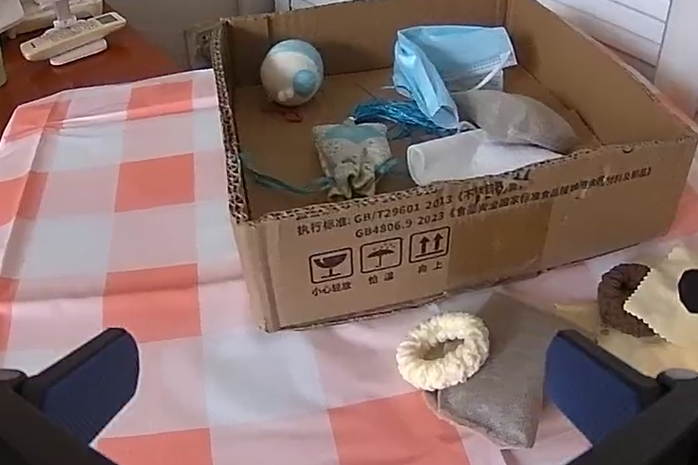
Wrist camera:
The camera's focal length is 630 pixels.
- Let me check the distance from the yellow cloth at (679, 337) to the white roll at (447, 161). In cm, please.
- Just about 16.9 cm.
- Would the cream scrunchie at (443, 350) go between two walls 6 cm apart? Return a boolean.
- true
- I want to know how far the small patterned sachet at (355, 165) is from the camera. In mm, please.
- I'd say 362 mm.
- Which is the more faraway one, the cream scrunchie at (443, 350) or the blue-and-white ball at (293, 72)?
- The blue-and-white ball is more distant.
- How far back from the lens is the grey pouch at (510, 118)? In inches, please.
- Roughly 15.0 in from the viewpoint.
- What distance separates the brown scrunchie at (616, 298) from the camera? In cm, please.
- The brown scrunchie at (616, 298) sits about 30.3 cm away.
